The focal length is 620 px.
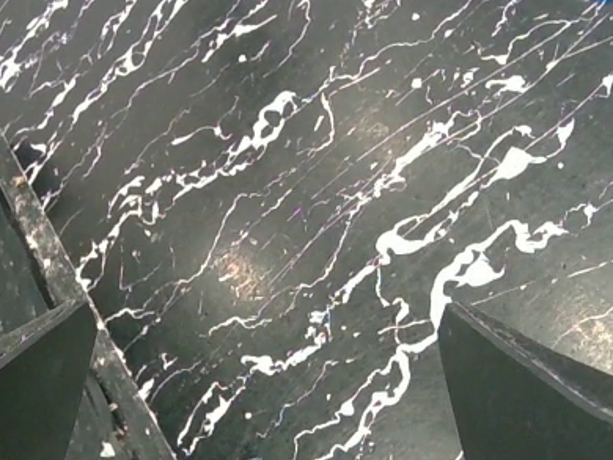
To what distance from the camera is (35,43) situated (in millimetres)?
570

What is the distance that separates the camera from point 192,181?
425mm

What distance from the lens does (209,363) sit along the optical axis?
0.370 m

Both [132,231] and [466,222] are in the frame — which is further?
[132,231]

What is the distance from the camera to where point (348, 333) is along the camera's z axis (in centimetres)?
33.9

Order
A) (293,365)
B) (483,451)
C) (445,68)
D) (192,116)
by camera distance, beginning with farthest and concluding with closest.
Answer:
1. (192,116)
2. (445,68)
3. (293,365)
4. (483,451)

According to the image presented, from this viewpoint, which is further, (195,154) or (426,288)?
(195,154)

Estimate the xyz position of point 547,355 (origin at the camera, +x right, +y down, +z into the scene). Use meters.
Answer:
(0.042, 0.022, 0.110)

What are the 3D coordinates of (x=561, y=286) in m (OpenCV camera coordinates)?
(0.122, 0.027, 0.301)

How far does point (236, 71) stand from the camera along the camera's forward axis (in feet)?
1.450

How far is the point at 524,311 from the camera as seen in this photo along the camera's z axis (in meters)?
0.304

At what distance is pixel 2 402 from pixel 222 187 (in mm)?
320

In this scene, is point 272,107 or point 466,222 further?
point 272,107

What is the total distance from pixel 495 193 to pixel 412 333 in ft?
0.281

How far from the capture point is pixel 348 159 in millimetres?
377

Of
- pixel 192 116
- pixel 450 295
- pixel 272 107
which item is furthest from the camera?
pixel 192 116

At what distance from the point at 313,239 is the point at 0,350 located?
0.887ft

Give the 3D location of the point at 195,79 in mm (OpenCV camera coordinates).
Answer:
(-83, -113, 458)

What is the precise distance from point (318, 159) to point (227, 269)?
0.294 feet

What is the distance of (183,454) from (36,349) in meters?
0.270

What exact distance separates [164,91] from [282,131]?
11.9 centimetres

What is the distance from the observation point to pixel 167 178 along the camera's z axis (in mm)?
436

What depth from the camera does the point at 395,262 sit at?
1.119ft
